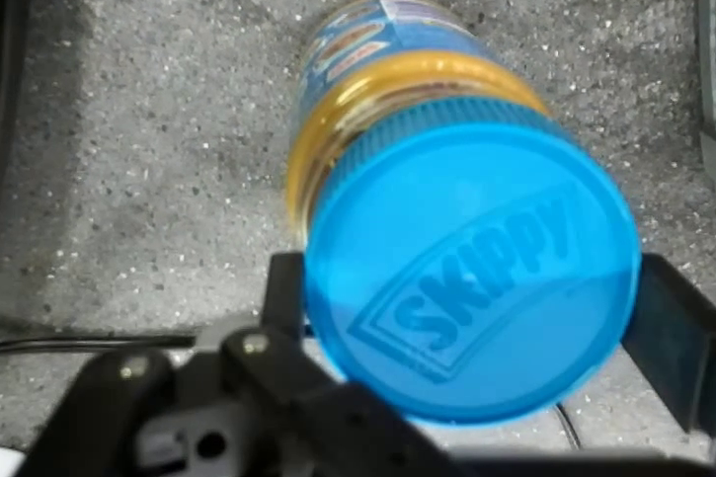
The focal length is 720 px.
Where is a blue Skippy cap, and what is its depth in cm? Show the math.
Location: (473, 255)
Edge pixels: (347, 149), (584, 380)
Apparent span = sqrt((584 - 347)^2 + (380 - 149)^2) = 331 px
Actual span: about 7.3 cm
Depth = focal length * actual span / apparent span = 720 * 7.3 / 331 = 15.9 cm
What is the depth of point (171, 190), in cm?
29.8
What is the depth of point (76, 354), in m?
0.332
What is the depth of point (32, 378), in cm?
33.6
